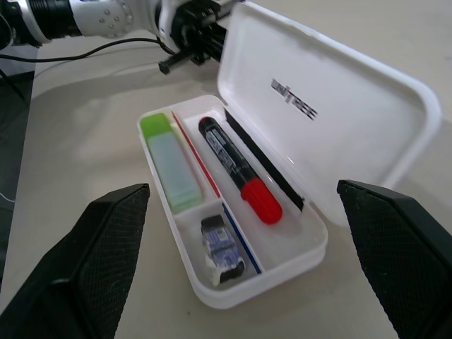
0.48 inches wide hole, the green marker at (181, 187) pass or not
No
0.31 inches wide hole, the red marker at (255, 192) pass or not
No
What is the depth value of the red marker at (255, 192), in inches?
~8.5 inches
